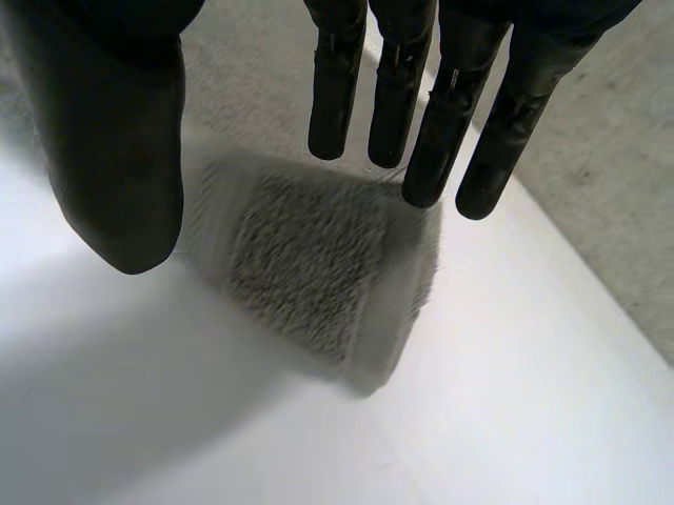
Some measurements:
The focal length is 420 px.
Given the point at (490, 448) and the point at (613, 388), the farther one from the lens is the point at (613, 388).
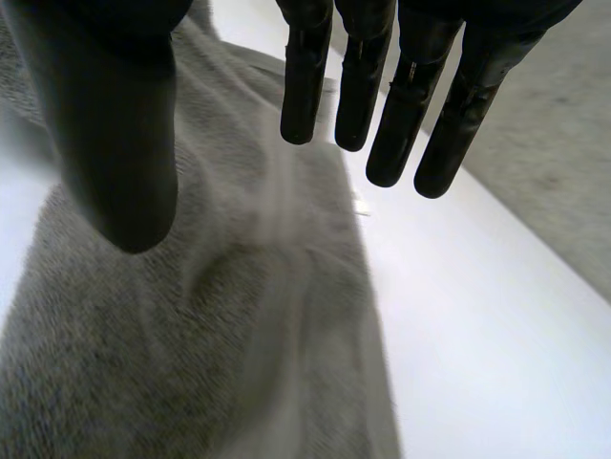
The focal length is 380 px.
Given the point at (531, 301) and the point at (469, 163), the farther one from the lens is the point at (469, 163).
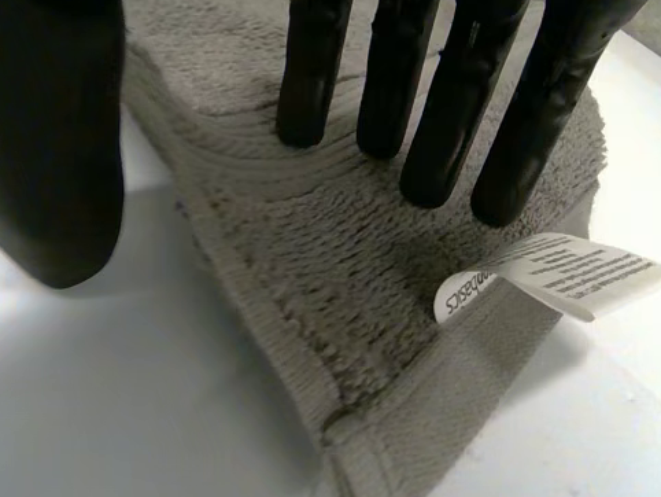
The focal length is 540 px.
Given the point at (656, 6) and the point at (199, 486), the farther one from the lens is the point at (656, 6).
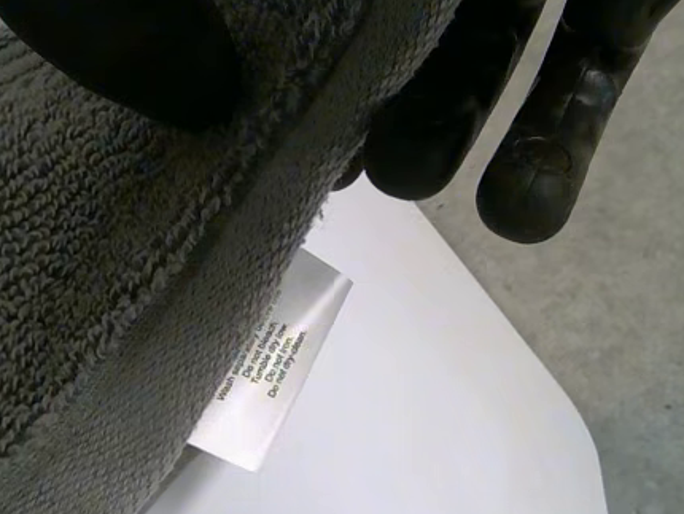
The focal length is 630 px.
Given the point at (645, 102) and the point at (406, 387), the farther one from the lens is the point at (645, 102).
